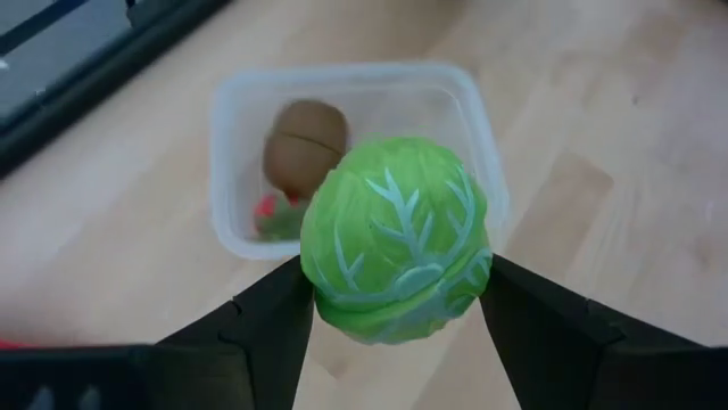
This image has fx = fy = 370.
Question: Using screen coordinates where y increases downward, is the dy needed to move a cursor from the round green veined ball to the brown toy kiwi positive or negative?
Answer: Negative

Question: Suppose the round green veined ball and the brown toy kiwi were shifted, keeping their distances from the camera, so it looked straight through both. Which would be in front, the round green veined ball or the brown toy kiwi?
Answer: The round green veined ball

